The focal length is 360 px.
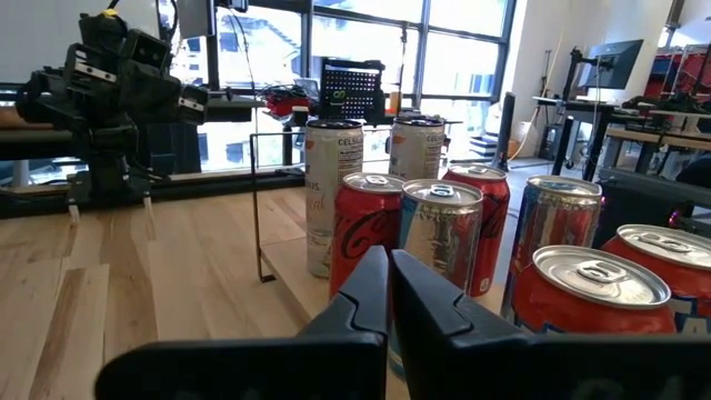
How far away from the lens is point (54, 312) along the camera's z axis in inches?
14.32

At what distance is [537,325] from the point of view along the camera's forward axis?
15.8 cm

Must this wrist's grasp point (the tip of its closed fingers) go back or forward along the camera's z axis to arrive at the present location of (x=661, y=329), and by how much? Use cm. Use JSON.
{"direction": "forward", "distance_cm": 3.2}

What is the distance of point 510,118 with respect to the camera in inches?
181.36

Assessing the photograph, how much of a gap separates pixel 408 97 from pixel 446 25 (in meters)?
1.003

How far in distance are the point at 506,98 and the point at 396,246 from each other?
483.5cm

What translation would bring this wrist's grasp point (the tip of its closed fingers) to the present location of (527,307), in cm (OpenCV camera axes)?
(6.6, 3.0, 5.6)

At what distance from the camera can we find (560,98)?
318.9 cm

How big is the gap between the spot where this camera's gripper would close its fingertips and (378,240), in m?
0.152

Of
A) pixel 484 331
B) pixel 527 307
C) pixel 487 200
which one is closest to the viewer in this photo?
pixel 484 331

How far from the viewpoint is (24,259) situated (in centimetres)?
45.4

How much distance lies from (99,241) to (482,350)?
60.9 centimetres

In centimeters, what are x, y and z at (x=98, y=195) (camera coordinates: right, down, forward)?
(-45.9, -1.2, 62.0)

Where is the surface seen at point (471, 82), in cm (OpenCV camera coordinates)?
(151.9, -164.3, 495.8)

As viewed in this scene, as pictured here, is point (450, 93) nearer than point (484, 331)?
No

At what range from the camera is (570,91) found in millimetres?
3083

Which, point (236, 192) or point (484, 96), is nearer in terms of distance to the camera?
point (236, 192)

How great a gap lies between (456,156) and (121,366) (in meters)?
5.289

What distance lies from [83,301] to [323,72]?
7.057 feet

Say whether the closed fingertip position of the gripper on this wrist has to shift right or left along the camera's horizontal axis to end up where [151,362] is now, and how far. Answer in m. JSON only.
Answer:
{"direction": "left", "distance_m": 0.031}

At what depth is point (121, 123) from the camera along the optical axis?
23.67 inches

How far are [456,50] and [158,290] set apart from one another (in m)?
4.998

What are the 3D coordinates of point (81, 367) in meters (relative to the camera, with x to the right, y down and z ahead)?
(-0.238, 0.140, 0.302)

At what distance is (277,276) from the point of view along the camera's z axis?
0.382 meters

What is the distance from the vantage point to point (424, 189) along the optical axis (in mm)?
229

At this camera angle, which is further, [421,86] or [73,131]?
[421,86]

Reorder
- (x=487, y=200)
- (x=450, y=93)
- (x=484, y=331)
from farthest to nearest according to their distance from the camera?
(x=450, y=93) > (x=487, y=200) > (x=484, y=331)
